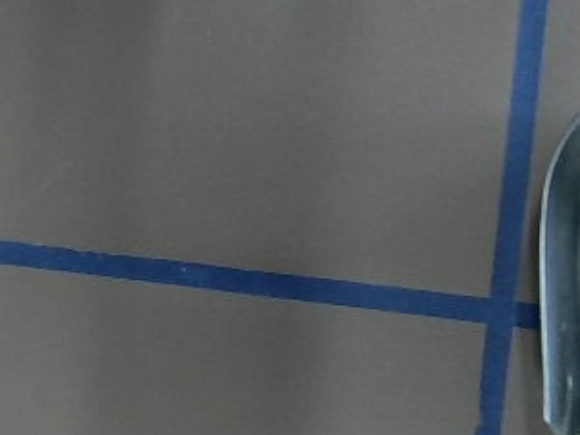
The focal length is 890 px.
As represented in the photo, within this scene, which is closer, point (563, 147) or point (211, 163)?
point (563, 147)

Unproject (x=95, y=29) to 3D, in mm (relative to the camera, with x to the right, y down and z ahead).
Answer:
(-82, -79, 373)

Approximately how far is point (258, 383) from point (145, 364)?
0.05 m

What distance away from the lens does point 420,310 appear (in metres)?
0.36

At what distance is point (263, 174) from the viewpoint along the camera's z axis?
1.198 feet

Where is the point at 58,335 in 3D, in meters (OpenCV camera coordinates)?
(-0.096, 0.049, 0.368)

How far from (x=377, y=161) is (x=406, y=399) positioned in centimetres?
9.5

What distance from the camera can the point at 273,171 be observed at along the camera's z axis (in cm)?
36.5

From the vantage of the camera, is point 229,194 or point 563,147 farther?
point 229,194

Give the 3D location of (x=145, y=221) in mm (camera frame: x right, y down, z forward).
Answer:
(-60, 2, 367)

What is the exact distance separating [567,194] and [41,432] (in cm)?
22.8

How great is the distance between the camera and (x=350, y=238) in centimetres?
36.2

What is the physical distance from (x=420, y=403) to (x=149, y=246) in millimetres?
126

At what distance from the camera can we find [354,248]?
362mm

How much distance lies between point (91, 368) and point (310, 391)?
0.298 feet

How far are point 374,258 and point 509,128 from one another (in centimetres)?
7.4

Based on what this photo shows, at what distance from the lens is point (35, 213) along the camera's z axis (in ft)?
1.22

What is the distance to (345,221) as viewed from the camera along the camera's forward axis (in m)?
0.36

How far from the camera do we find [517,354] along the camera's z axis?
0.36 m

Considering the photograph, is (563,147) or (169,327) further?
(169,327)

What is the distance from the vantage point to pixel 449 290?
0.36 meters
